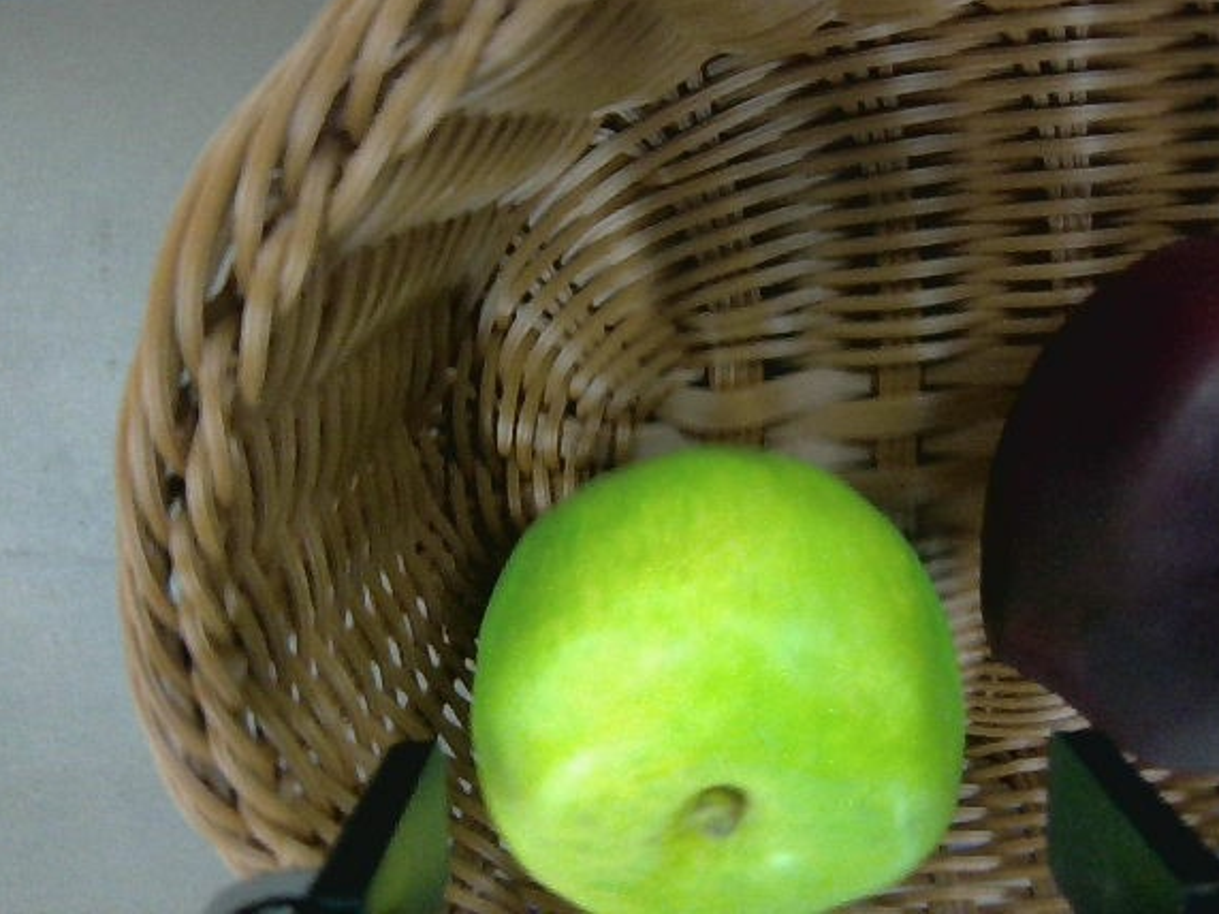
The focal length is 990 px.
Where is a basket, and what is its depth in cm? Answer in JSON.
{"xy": [622, 176], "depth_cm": 18.0}
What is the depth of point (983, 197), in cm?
18.7
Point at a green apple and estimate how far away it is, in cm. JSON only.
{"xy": [720, 710], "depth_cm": 14.3}
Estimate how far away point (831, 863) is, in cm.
15.5
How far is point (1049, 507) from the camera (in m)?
0.16
